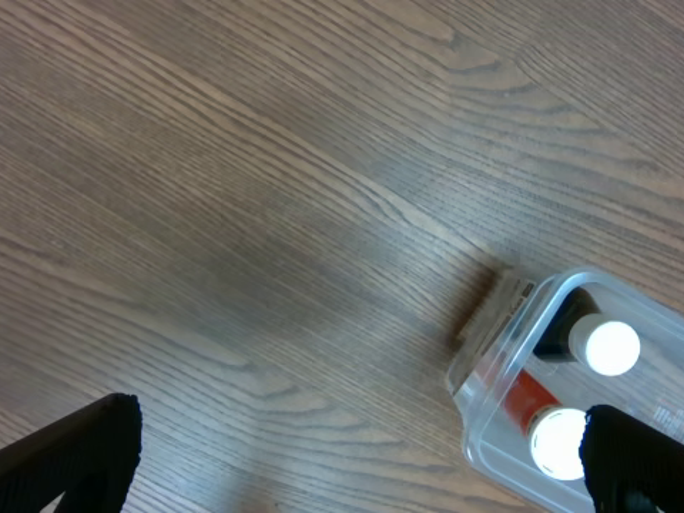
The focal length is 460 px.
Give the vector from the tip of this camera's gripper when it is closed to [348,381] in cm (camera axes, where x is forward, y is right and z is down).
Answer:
(25.6, 0.2, 6.1)

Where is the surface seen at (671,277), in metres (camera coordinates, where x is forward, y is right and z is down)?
(0.351, 0.260, 0.016)

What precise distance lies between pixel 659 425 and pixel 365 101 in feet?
1.14

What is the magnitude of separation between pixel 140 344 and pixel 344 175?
0.19 metres

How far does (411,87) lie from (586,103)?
0.13 meters

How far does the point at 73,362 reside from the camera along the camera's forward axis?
343 mm

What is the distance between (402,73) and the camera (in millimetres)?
328

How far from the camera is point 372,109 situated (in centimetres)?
33.0

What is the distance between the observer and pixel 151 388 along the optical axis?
0.35 metres

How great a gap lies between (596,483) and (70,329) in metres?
0.35

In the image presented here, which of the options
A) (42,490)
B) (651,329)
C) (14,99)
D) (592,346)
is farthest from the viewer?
(651,329)

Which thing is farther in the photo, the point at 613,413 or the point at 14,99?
the point at 14,99

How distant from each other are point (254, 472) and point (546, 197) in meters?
0.31

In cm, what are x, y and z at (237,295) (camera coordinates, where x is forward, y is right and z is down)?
(34.2, -7.6, 2.9)

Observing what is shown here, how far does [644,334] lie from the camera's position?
0.35 meters

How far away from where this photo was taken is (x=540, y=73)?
33.1 cm

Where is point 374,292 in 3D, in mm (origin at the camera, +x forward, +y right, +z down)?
(344, 24, 27)

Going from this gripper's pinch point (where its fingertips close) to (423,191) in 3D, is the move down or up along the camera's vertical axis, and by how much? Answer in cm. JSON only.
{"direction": "up", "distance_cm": 8.2}

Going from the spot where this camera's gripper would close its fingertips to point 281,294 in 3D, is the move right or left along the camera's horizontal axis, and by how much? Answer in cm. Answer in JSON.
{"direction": "left", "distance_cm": 4.7}

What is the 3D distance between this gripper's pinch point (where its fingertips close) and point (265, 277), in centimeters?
25.3

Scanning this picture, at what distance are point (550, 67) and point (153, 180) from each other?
298 mm

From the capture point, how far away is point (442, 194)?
0.34 m

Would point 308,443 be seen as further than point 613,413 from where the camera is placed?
Yes

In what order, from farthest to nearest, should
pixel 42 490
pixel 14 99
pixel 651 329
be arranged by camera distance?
pixel 651 329 → pixel 14 99 → pixel 42 490

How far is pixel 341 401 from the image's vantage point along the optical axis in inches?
13.90

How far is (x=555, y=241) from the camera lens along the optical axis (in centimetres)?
34.5
